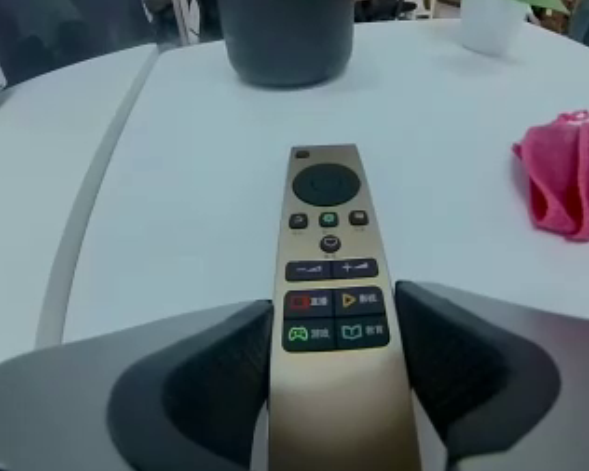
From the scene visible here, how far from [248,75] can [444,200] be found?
20.8 cm

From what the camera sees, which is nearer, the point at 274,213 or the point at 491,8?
the point at 274,213

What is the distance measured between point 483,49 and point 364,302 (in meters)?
0.392

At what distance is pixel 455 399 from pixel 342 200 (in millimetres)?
83

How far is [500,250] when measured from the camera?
0.400 feet

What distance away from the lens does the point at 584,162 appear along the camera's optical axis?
10.2 cm

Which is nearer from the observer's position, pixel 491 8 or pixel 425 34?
pixel 491 8

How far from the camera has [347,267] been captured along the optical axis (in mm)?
109

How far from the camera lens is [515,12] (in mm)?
205

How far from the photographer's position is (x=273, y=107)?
0.740 feet

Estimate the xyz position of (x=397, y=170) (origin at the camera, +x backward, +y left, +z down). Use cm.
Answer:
(-16.5, -6.4, -3.9)

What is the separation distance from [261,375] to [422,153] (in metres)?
0.158

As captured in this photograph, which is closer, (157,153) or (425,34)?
(157,153)

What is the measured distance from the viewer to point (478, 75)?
238 mm

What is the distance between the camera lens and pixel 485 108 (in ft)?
0.644

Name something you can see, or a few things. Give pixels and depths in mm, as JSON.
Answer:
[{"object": "remote control", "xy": [328, 239], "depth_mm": 114}]

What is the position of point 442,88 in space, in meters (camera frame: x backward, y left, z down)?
(-0.224, -0.145, -0.138)

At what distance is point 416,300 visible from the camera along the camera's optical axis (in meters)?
0.089
